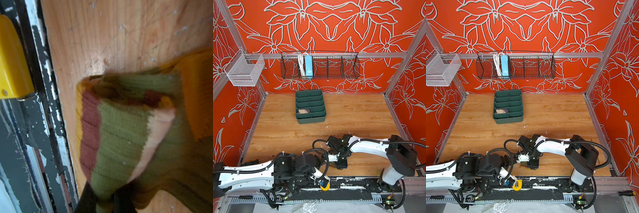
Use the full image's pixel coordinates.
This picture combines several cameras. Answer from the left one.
depth of point (8,107) ... 13 cm.
point (43,120) depth value ... 12 cm.
viewer distance to point (53,125) ... 12 cm.
